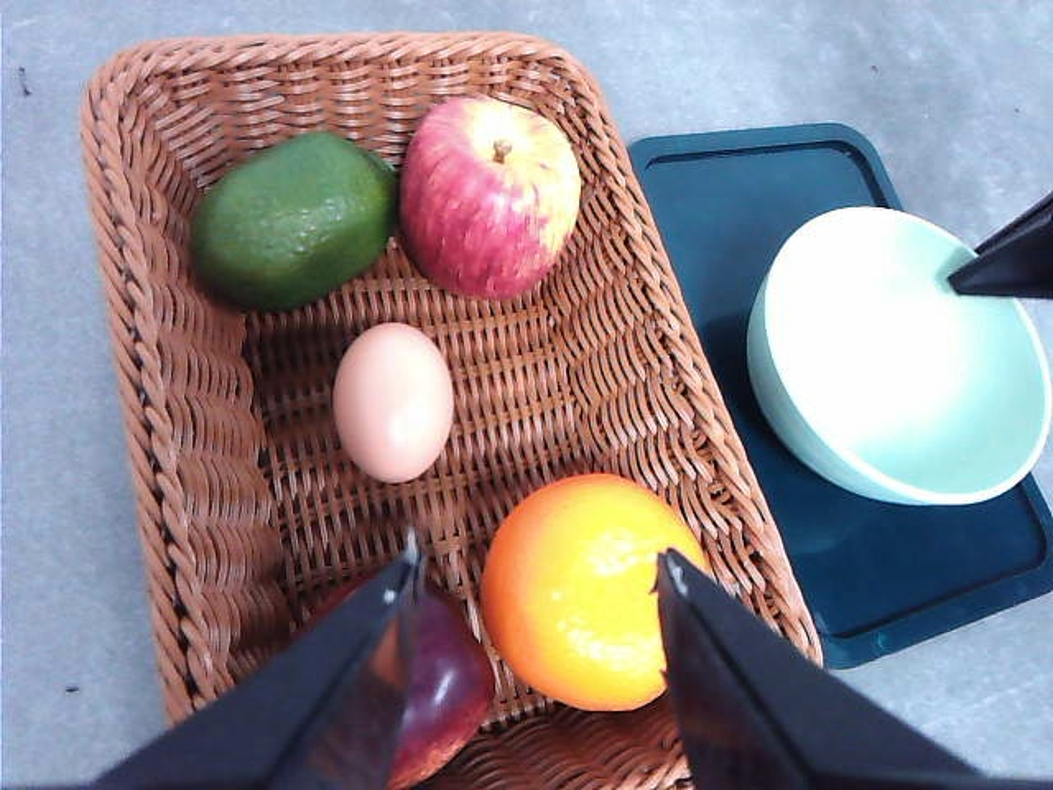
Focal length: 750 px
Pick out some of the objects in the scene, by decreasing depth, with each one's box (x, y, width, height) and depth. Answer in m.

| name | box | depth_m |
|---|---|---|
| dark blue tray | [630, 123, 423, 545] | 0.342 |
| red apple | [400, 97, 181, 203] | 0.268 |
| green avocado | [191, 132, 206, 179] | 0.265 |
| brown egg | [332, 323, 120, 159] | 0.261 |
| brown wicker basket | [82, 33, 737, 755] | 0.260 |
| orange fruit | [482, 474, 227, 237] | 0.234 |
| red apple | [314, 579, 181, 211] | 0.217 |

